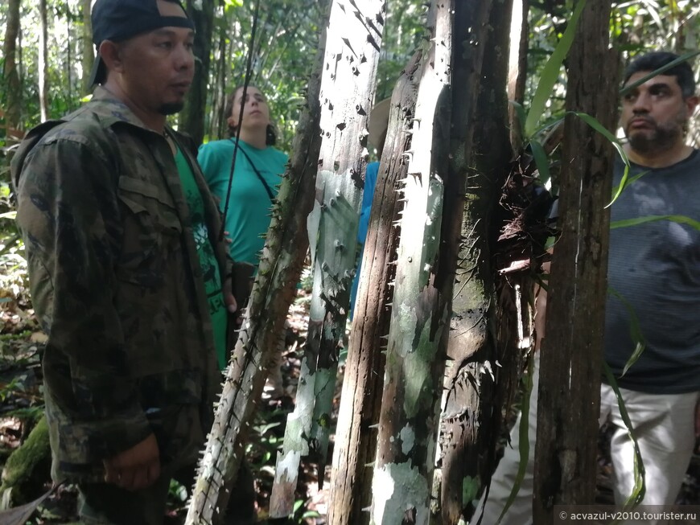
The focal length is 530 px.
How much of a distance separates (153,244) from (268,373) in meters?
0.59

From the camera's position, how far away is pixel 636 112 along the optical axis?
220 centimetres

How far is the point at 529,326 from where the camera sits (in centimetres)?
114

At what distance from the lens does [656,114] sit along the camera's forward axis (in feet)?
7.09

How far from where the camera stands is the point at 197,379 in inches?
62.3

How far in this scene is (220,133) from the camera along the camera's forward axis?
13.2 ft

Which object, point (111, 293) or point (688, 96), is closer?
point (111, 293)

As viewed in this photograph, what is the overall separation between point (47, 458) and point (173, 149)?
5.23 feet

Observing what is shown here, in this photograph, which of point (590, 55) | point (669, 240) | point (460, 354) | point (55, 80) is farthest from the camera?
point (55, 80)

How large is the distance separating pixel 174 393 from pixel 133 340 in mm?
202

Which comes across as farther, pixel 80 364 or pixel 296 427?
pixel 80 364

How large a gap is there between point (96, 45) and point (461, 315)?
4.35ft

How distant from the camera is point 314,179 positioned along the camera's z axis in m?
1.07

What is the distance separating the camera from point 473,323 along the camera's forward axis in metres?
1.05

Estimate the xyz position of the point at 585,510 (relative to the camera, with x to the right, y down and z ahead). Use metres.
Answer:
(0.38, 0.40, 0.86)

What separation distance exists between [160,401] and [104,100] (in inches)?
34.3

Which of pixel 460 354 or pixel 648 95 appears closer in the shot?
pixel 460 354

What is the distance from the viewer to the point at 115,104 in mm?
1498

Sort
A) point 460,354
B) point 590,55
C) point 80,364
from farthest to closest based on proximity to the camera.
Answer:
point 80,364
point 460,354
point 590,55

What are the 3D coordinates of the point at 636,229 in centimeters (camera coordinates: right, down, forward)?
(111, -13, 206)

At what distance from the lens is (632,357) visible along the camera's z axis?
3.36 ft

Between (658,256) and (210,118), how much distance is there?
5.32m

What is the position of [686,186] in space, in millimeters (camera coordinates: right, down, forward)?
(1302, -295, 2047)
